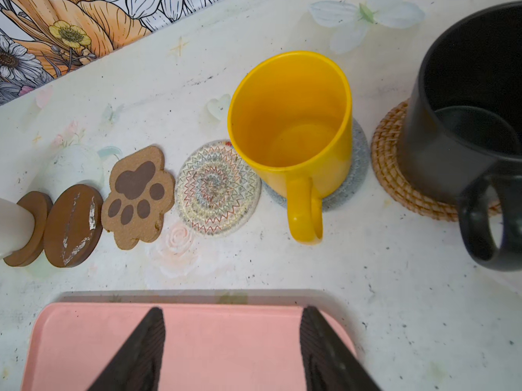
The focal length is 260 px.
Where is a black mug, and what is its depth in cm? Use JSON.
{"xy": [507, 113], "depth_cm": 18.4}
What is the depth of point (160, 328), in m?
0.087
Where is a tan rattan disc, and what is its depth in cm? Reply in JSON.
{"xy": [397, 186], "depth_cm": 21.8}
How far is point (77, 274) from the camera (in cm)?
34.6
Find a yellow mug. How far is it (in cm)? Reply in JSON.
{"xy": [291, 100], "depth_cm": 22.1}
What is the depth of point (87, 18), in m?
0.443
